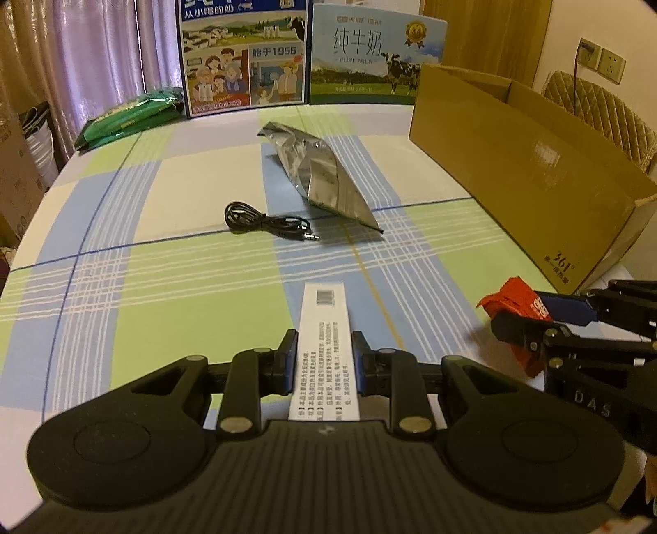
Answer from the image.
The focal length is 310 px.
Quick check: how far is the spot at (x=335, y=165) from the spot at (x=155, y=87), in cm? Roughly is fine. Format: JSON
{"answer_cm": 133}
The spot at (x=113, y=121) and the spot at (x=335, y=165): which is further from the camera? Format: JSON
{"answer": "spot at (x=113, y=121)"}
How far back from the lens is the spot at (x=143, y=213), in cm? Roughly is fine. Format: JSON
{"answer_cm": 30}
How far does the spot at (x=396, y=149) lie from the point of view of this shot, in cm? Roughly is fine. Format: JSON
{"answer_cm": 42}
Please give distance of the spot at (x=396, y=149) from the spot at (x=248, y=304). [cm] Roughly is fine. Format: JSON
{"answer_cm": 32}
Need the farther of the spot at (x=180, y=397) and the spot at (x=155, y=87) from the camera. Format: JSON
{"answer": "spot at (x=155, y=87)"}
What depth would a depth sensor at the camera report for the spot at (x=248, y=304), in cm? Roughly is fine. Format: JSON
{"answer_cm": 23}
The spot at (x=113, y=121) is how far from the spot at (x=180, y=397), in cm? Roughly is fine. Format: JSON
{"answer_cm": 55}
